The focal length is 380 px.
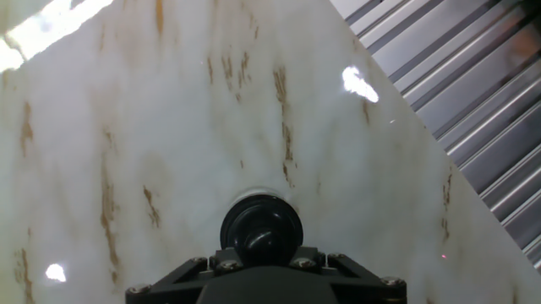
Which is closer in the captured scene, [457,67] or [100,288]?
[100,288]

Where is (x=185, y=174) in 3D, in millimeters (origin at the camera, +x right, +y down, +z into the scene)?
(-91, 27, 398)

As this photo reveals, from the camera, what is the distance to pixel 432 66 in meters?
0.425

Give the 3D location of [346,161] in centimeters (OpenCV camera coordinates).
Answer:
(7.9, 1.4, 41.1)

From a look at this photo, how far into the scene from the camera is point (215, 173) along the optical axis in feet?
1.313

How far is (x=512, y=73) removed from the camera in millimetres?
432

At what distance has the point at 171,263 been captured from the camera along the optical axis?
392 mm

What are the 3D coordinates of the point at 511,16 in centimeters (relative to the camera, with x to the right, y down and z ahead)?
(27.1, -15.0, 43.5)

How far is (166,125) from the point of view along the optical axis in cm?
39.9

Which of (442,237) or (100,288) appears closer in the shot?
(100,288)

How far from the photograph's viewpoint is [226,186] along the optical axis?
0.401 m

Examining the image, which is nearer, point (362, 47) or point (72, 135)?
point (72, 135)

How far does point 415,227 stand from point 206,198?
0.226 m

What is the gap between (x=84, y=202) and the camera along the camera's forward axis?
0.389m

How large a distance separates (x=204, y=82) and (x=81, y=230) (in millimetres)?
195

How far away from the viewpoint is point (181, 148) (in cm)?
39.9

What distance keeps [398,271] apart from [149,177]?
0.922ft

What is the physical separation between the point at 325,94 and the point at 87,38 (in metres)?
0.254

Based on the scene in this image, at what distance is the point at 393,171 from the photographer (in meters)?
0.414

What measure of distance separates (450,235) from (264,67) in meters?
0.270

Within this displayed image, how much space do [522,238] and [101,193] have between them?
45.6cm
